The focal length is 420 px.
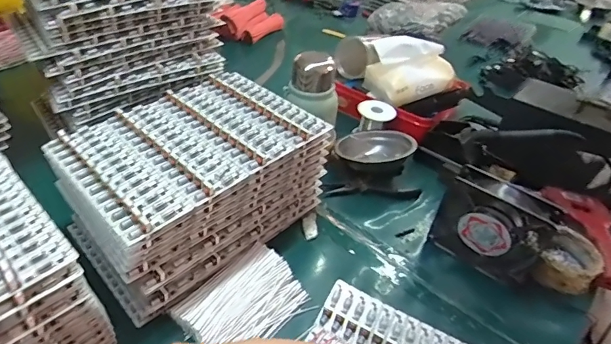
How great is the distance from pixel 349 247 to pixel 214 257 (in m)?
0.197

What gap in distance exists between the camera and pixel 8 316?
318mm

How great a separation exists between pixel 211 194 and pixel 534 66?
89.0 cm

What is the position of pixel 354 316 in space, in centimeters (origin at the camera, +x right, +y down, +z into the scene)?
(5.2, 16.7, 52.1)

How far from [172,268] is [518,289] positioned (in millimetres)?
429

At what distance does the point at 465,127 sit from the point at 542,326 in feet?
1.033

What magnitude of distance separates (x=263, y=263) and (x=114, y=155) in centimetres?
22.6

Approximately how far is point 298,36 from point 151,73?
0.789m

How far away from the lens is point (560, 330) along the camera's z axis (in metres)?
0.558

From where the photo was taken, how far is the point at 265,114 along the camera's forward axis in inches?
21.57

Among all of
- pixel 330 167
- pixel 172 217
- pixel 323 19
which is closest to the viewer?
pixel 172 217

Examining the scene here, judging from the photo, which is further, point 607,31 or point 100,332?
point 607,31

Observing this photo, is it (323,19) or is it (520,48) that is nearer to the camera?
(520,48)

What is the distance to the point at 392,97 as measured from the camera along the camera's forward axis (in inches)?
31.25

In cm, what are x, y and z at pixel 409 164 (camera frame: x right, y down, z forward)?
(17.5, -1.5, 77.9)

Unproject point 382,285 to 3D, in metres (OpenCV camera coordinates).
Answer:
(0.093, 0.143, 0.573)

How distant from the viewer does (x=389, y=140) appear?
29.25 inches

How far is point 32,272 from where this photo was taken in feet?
1.079

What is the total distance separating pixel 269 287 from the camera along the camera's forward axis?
520 mm

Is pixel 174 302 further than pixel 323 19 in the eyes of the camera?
No

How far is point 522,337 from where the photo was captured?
54.2 cm

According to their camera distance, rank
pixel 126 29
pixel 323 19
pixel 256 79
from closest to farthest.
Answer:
pixel 126 29
pixel 256 79
pixel 323 19

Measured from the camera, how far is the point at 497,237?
573mm
